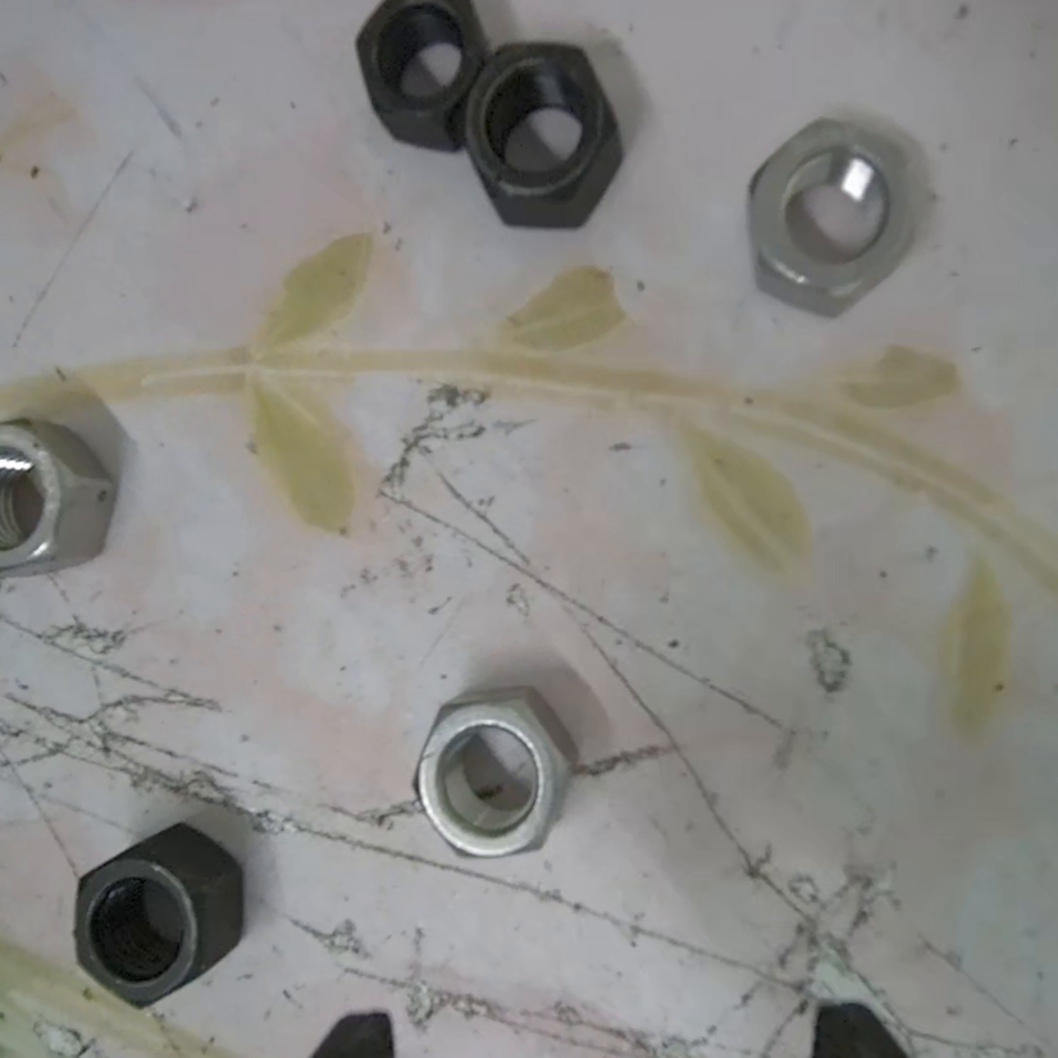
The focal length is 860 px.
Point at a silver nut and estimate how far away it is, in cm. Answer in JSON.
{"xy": [500, 746], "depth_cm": 14.9}
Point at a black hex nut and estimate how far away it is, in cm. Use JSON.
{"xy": [423, 19], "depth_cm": 14.6}
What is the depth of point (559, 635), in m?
0.150
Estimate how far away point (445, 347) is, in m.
0.153
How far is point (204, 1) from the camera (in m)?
0.159
